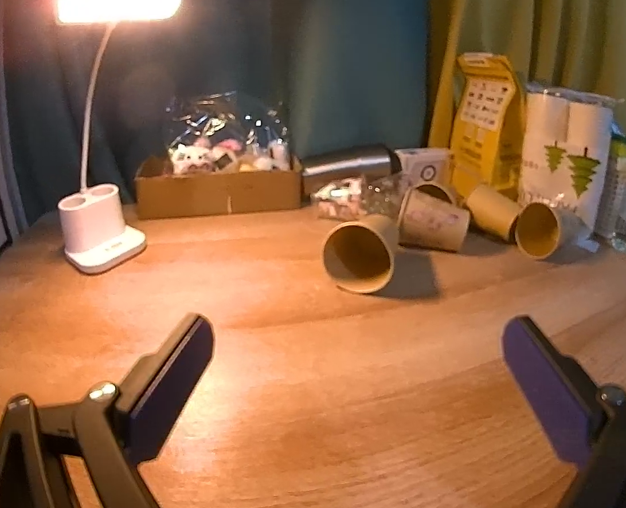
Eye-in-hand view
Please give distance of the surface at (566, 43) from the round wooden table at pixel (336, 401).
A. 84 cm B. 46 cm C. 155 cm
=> A
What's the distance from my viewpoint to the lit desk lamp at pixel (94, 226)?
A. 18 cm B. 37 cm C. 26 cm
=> B
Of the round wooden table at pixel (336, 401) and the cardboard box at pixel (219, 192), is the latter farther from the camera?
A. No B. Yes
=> B
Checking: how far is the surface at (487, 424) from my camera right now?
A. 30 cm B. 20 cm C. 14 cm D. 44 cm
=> B
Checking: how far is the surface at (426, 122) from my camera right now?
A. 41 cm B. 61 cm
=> B
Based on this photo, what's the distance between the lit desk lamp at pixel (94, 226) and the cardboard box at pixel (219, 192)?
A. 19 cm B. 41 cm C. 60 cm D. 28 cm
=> A
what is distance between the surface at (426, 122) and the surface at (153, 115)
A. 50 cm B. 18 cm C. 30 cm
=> A
